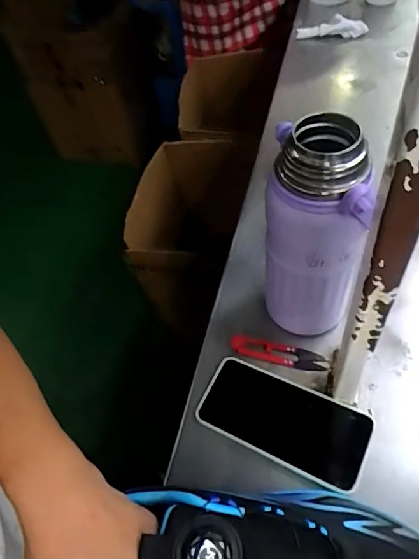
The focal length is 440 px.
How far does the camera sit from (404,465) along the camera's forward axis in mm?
397

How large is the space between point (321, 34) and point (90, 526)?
0.904 metres

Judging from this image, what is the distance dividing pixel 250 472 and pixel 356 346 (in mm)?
177

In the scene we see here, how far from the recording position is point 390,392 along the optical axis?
43.3cm

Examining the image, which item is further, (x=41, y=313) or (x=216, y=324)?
(x=41, y=313)

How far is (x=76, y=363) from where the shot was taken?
4.924 ft

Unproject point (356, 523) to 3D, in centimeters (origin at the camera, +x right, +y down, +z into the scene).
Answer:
(11.1, 18.4, 33.0)

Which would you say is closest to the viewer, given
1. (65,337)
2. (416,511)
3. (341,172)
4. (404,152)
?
(404,152)

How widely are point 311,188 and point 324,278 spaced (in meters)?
0.091

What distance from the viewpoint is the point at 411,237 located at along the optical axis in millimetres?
217

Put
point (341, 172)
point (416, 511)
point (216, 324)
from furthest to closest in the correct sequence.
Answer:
point (216, 324), point (416, 511), point (341, 172)

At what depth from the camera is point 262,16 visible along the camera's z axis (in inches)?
51.76

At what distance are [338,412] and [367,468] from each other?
0.172ft

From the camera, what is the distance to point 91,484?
0.284 m

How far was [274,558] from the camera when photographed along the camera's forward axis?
28.8 centimetres

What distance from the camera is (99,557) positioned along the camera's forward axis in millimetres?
257

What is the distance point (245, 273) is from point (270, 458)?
25.9 centimetres

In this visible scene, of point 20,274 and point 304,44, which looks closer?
point 304,44

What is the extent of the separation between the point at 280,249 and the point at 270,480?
21.5 centimetres

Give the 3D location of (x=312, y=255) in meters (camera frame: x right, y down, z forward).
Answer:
(0.086, -0.020, 0.363)

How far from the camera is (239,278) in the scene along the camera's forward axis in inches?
23.19

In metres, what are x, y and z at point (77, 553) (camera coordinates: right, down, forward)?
(-0.077, 0.160, 0.255)

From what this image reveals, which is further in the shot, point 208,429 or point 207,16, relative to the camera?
point 207,16
